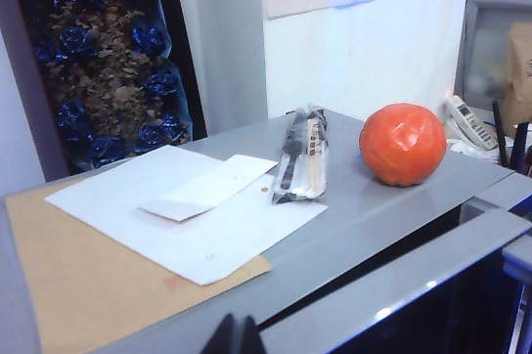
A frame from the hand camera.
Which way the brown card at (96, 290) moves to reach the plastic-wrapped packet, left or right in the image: right.
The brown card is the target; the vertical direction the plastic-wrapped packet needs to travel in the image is down.
